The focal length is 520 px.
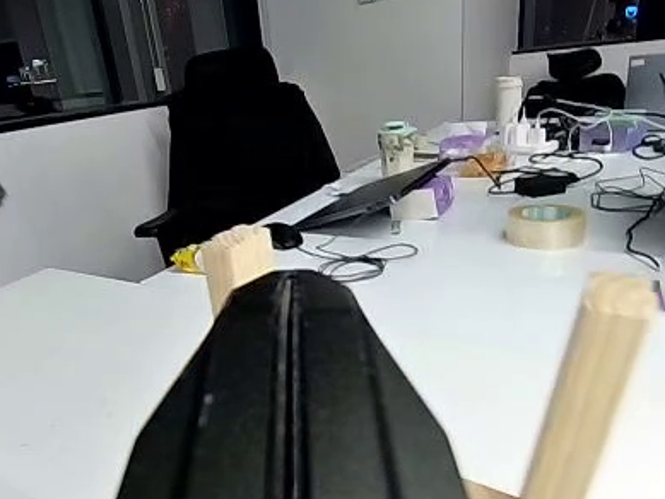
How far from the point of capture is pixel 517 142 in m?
1.39

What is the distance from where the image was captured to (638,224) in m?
0.88

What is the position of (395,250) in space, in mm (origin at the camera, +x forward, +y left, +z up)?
(860, -103, -2)

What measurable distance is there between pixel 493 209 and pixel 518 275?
32.1cm

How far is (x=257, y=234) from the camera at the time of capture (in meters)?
0.23

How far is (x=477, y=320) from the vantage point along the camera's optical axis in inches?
24.77

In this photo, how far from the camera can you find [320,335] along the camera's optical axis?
0.07m

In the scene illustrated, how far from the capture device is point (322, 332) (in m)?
0.07

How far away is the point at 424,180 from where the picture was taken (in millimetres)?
998

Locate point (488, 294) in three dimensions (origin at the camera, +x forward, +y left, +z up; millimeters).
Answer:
(690, -203, -60)

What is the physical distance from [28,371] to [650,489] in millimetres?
621

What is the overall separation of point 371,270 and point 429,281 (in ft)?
0.30

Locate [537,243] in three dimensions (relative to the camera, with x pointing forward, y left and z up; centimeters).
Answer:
(81.8, -31.5, 0.9)

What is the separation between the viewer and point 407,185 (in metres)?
0.94

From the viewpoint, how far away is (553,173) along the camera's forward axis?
116.8cm
